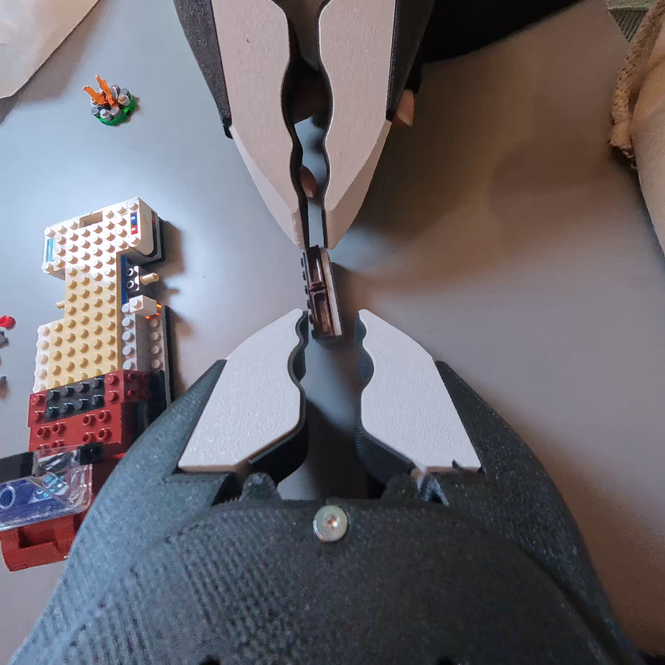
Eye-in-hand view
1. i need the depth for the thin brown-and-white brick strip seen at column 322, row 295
5.4 inches
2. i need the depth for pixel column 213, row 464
2.5 inches
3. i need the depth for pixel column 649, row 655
3.9 inches
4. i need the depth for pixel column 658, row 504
4.3 inches
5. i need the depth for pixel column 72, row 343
5.9 inches
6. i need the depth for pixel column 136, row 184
7.8 inches
